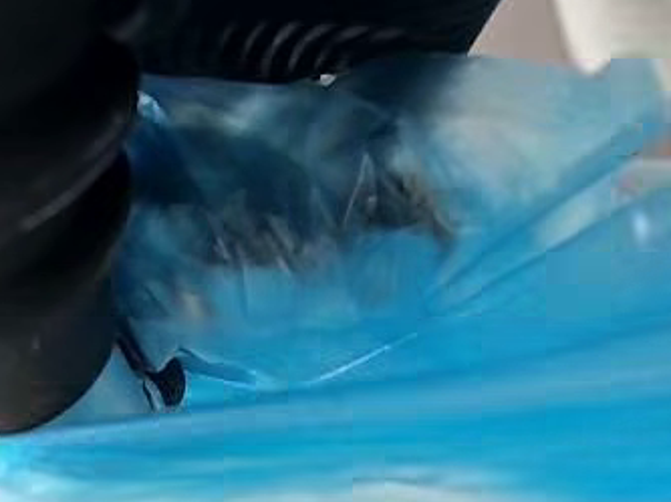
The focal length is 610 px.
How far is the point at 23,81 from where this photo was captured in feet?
0.145

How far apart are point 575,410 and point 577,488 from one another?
1.1 cm

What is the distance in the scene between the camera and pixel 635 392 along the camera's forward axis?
0.255ft

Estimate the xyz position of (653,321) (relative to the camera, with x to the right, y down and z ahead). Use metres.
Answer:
(0.035, 0.008, 0.078)

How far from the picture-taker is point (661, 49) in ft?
2.840

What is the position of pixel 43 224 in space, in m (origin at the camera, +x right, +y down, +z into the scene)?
(-0.026, -0.003, 0.051)

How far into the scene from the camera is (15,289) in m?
0.052

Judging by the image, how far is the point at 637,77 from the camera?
0.102m

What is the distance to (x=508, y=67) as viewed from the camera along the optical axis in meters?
0.085

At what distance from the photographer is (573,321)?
8.2 centimetres

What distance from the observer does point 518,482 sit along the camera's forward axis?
0.267 ft

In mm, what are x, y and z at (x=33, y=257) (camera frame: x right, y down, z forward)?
(-27, 0, 52)

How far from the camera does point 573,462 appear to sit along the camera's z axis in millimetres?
81
